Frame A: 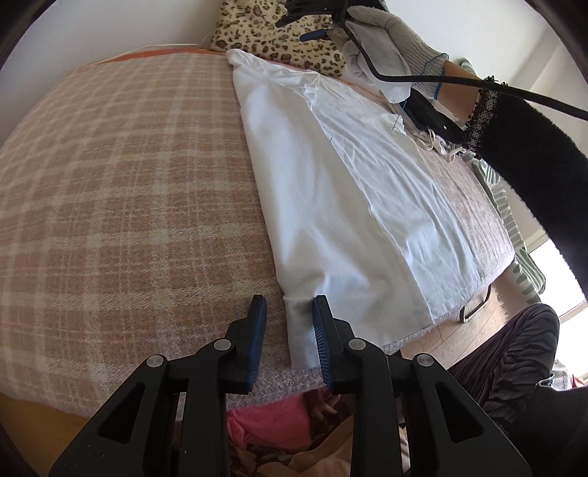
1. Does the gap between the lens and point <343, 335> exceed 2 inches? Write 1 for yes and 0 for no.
1
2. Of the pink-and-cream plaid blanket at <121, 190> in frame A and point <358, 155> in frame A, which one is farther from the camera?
point <358, 155> in frame A
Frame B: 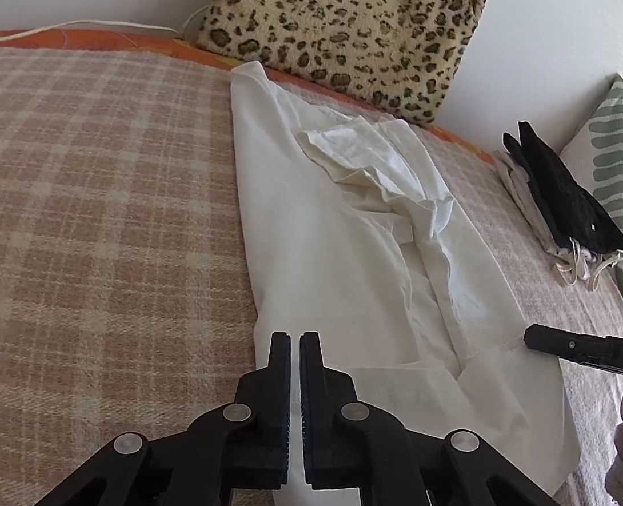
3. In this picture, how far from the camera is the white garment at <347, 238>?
8.4 inches
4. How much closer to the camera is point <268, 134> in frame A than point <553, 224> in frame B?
7.8 inches
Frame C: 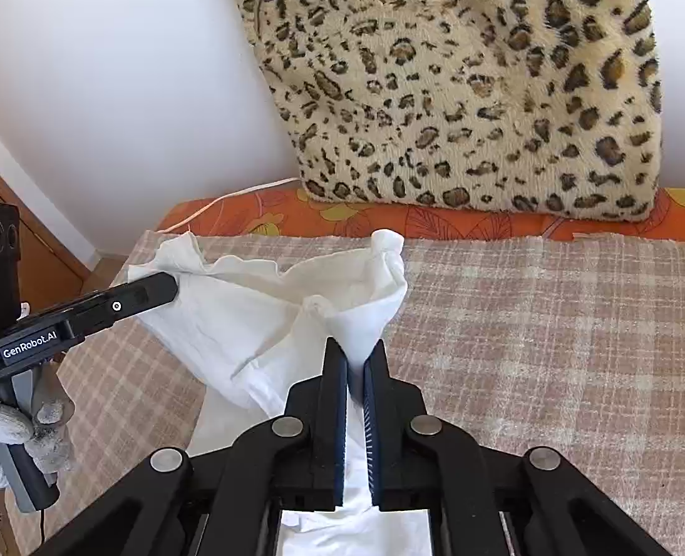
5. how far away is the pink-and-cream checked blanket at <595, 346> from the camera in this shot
8.0 inches
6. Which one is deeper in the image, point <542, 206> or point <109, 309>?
point <542, 206>
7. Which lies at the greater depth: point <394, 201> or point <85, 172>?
point <85, 172>
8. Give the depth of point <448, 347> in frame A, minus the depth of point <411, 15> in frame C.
15.1 inches
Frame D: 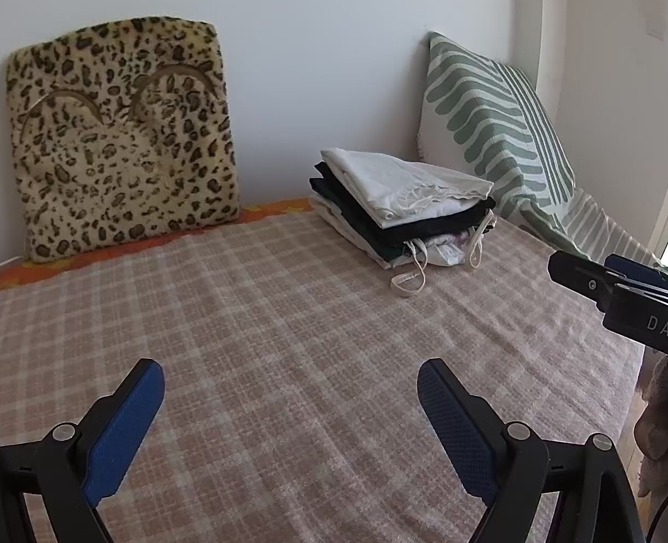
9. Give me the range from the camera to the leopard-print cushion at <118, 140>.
15.1 inches
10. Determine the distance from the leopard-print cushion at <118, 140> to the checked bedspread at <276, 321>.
13.9 inches
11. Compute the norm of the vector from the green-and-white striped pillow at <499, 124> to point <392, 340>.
25.6 inches
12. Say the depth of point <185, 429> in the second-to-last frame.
11.9 inches
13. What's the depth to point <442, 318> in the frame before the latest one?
10.6 inches
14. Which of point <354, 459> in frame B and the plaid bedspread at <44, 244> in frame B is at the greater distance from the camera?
the plaid bedspread at <44, 244> in frame B
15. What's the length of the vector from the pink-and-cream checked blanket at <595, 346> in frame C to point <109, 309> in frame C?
11.2 inches
